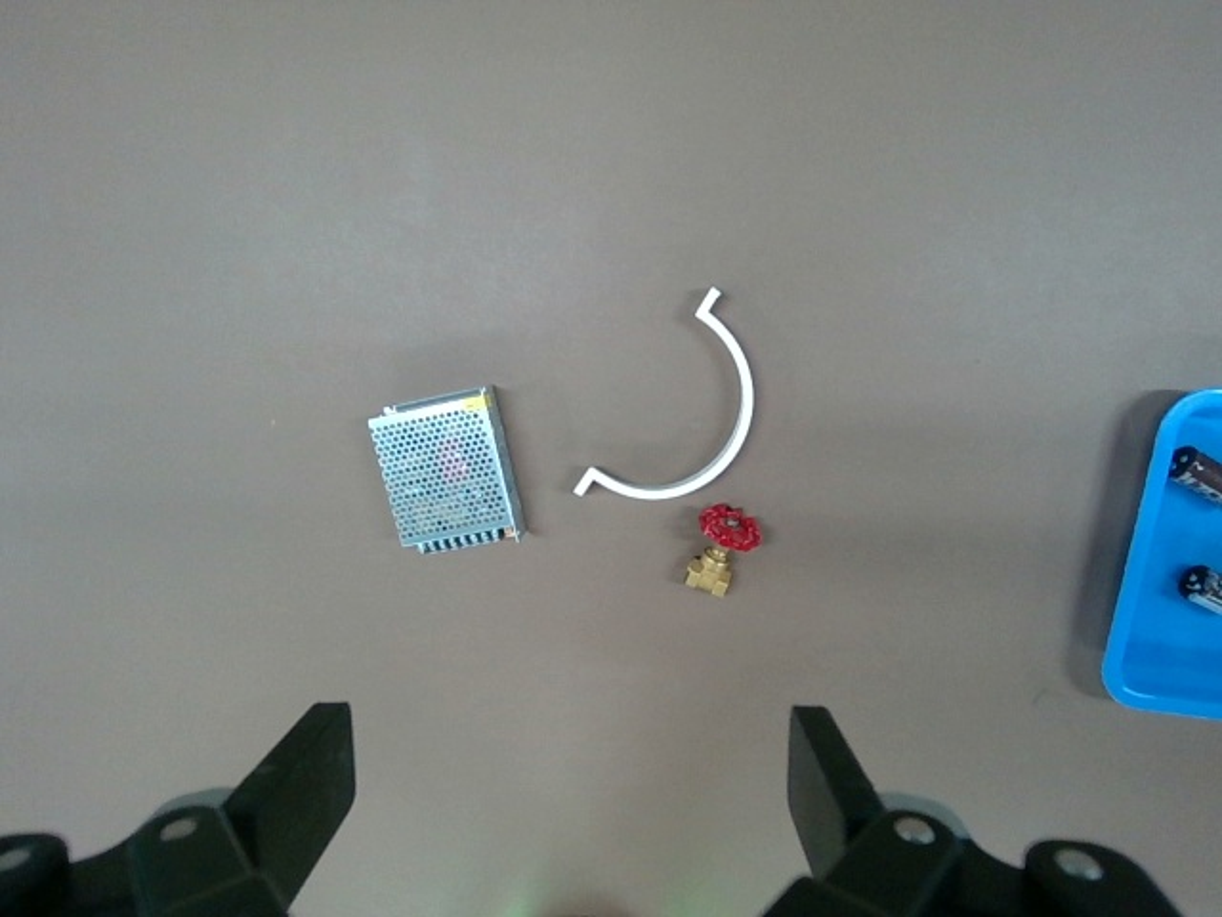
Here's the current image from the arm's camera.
Do you know how wide the perforated metal box at (443, 453) is?
A: 10 centimeters
B: 17 centimeters
Answer: A
Work out how far the dark electrolytic capacitor at (1194, 469) is from the camera's viewpoint.
A: 55 centimeters
B: 99 centimeters
Answer: A
